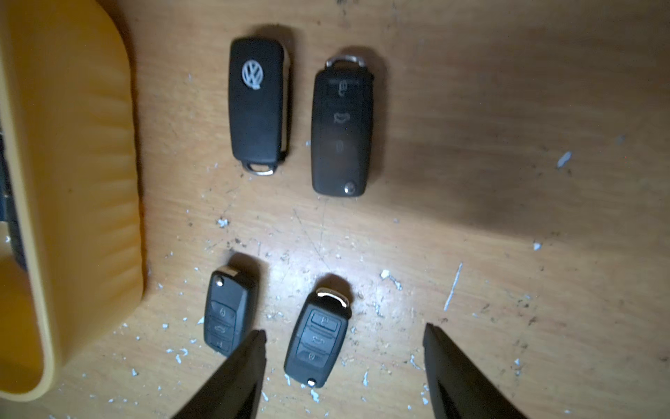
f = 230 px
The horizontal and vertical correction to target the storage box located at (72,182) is 5.8 in to the left and 1.7 in up.
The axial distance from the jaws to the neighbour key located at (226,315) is 1.9 in.
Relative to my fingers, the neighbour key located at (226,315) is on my left.
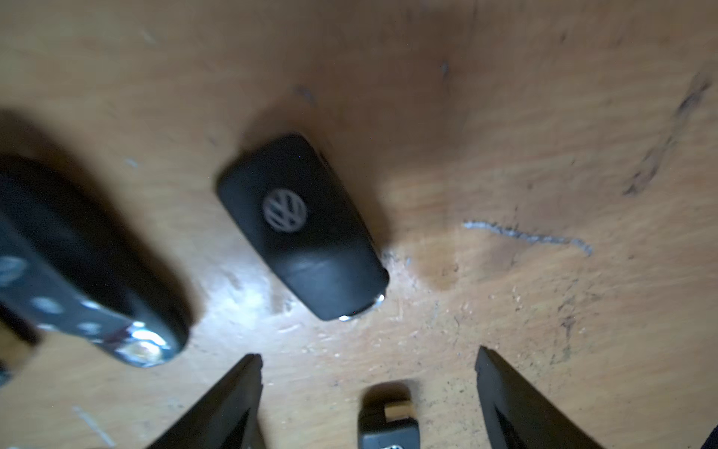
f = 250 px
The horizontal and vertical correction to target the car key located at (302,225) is 0.8 in to the left and 2.1 in up.
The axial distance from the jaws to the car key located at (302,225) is 0.2 in.
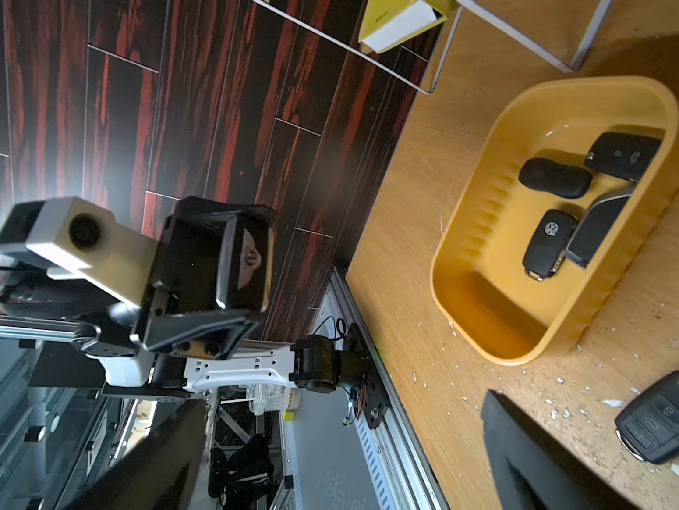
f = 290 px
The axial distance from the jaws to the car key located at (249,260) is 4.3 in.
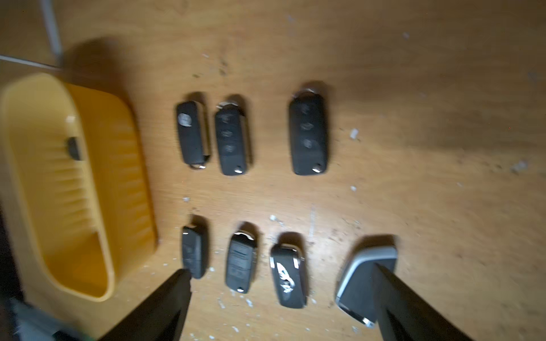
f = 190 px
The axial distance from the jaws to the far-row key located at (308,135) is 3.6 in.
